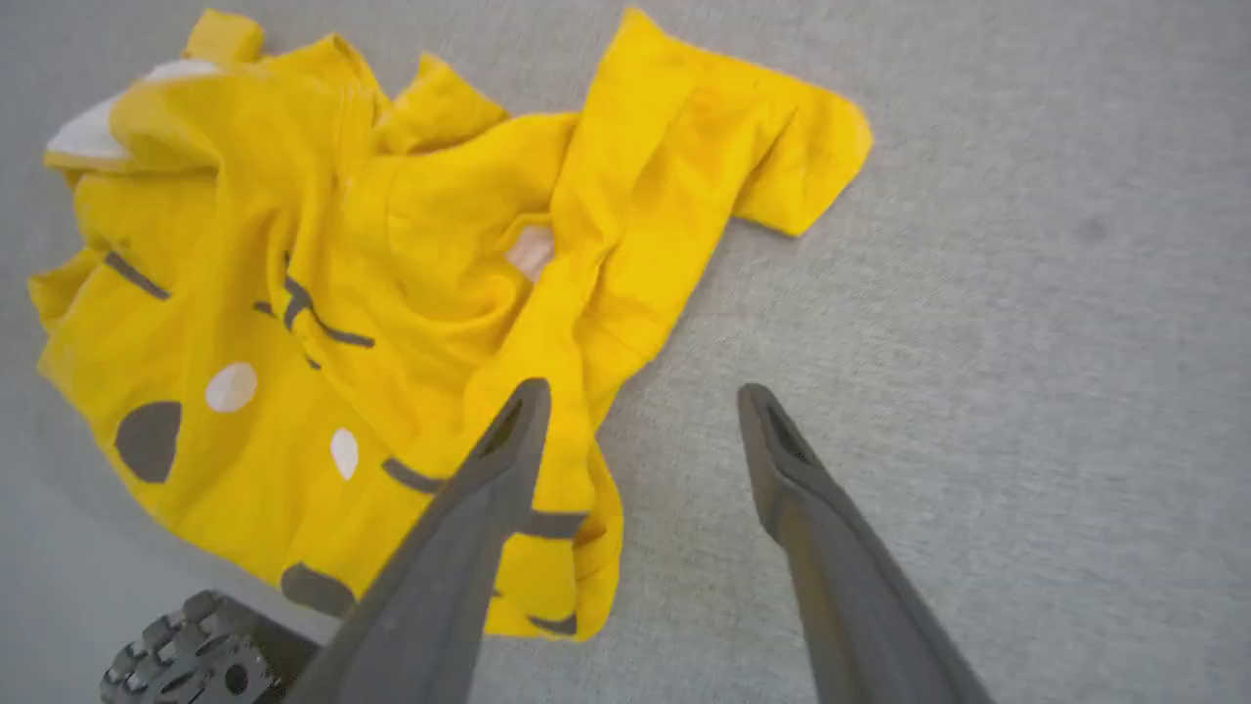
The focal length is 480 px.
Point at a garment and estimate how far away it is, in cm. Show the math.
Location: (366, 255)
Endpoints: (118, 96), (624, 380)
Span in pixels = sqrt((624 - 118)^2 + (380 - 96)^2) = 580 px
Physical span ≈ 18.4 cm
Distance = focal length * physical span / span in pixels = 480 * 18.4 / 580 = 15.2 cm
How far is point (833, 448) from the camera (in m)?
0.149
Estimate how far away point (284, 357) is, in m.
0.164
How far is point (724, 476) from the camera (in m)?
0.153
